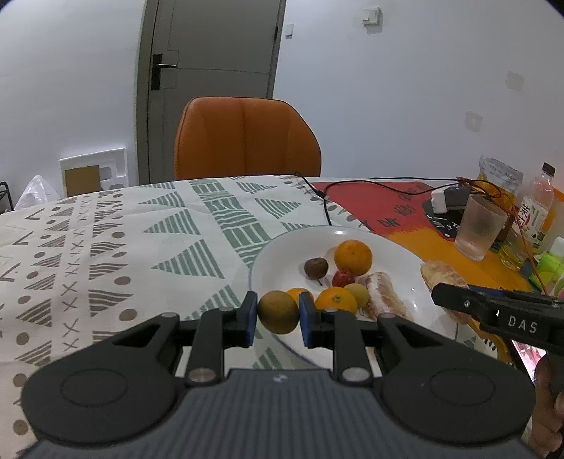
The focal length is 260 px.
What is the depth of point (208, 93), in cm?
141.8
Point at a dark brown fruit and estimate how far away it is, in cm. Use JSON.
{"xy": [316, 268], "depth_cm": 27.2}
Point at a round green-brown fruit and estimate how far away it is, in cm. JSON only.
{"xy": [278, 312], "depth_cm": 12.6}
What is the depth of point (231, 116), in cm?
71.5
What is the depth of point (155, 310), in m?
0.22
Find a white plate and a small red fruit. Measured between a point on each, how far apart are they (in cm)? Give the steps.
White plate: at (398, 257), depth ≈ 29.2 cm
Small red fruit: at (343, 278), depth ≈ 26.1 cm
Difference in the image plane ≈ 8.0 cm
Depth difference = 29.2 - 26.1 = 3.1 cm
Total distance = √(difference in the image plane² + depth difference²) = √(8.0² + 3.1²) = 8.6 cm
